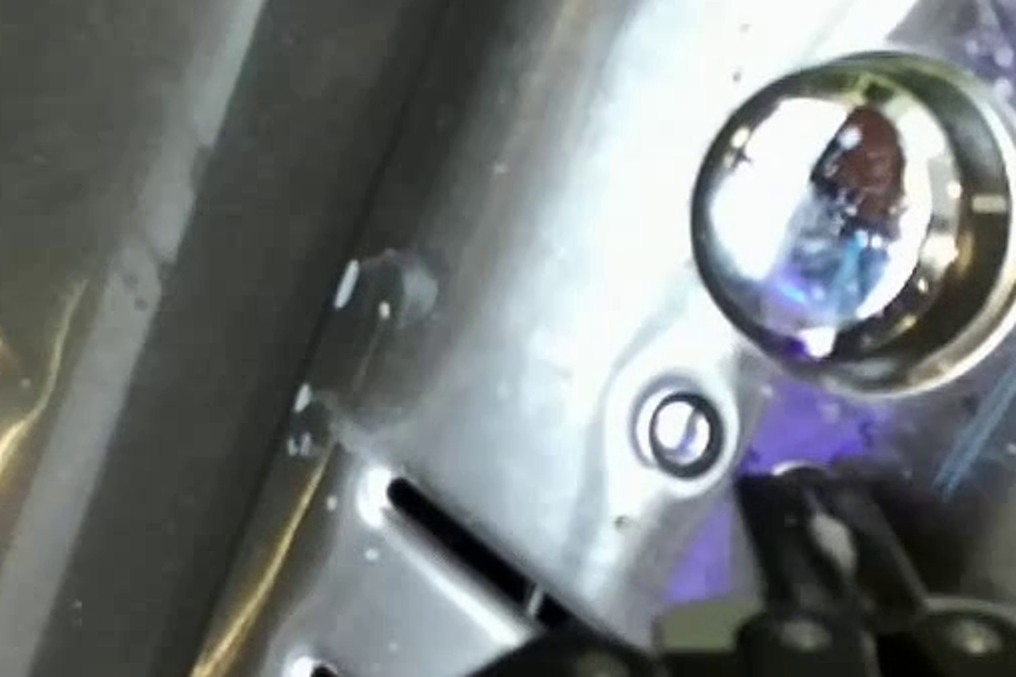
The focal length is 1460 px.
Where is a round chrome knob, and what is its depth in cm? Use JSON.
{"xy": [869, 186], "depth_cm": 16.1}
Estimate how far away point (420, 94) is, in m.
0.22
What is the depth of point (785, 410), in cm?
17.8
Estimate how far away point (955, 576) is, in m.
0.17
